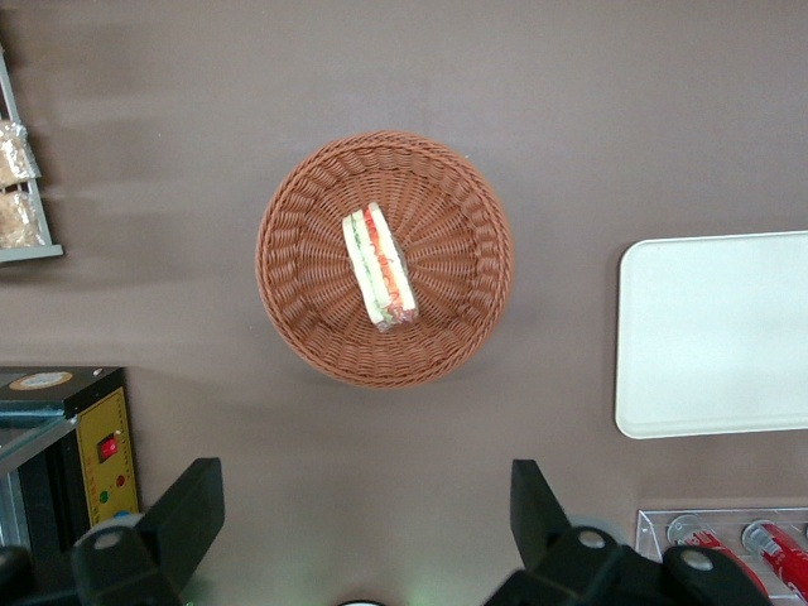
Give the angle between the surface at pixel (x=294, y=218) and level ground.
55 deg
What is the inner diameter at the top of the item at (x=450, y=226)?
27.5cm
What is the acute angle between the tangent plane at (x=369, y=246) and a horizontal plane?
43 deg
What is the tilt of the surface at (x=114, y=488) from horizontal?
88 deg
